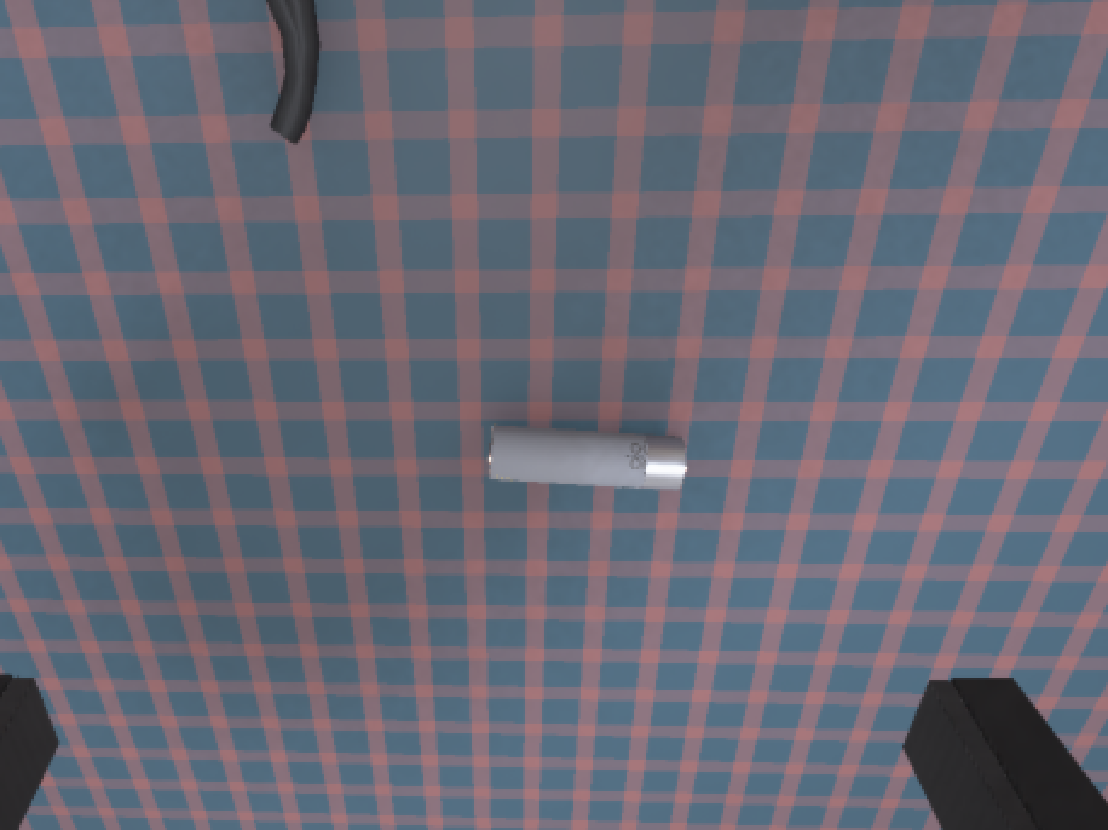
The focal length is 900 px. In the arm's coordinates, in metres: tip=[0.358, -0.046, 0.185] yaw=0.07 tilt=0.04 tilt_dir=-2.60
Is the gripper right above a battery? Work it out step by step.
Battery: pixel (586, 458)
Spot straight below the gripper: (500, 213)
Gap right in the image ≈ 0.023 m
Gap up in the image ≈ -0.059 m
Image right, in the arm's axes = (cos(yaw), sin(yaw)) = (cos(0.07), sin(0.07)) = (0.998, 0.070)
Image up, in the arm's axes = (-sin(yaw), cos(yaw)) = (-0.070, 0.998)
Move = gap right · image right + gap up · image up = 0.023 · (0.998, 0.070) + (-0.059) · (-0.070, 0.998) = (0.027, -0.057) m
New position = tip + move = (0.358, -0.046) + (0.027, -0.057) = (0.385, -0.103) m
Distance to move = √(0.027² + (-0.057)²) = 0.063 m
Lined up (within 0.02 m)? 0.063 ≥ 0.02, so no
